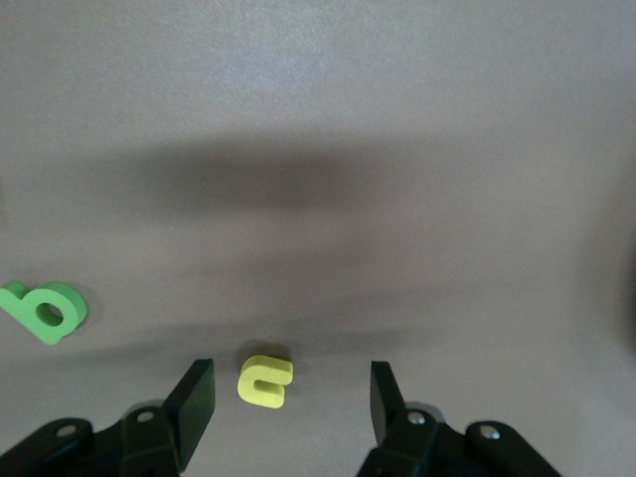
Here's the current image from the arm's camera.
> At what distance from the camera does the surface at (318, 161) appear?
15.8 centimetres
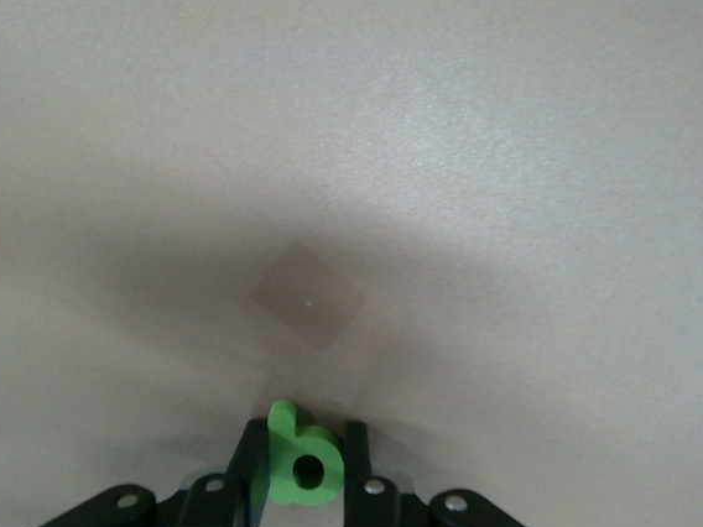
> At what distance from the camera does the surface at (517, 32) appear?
14.2 centimetres
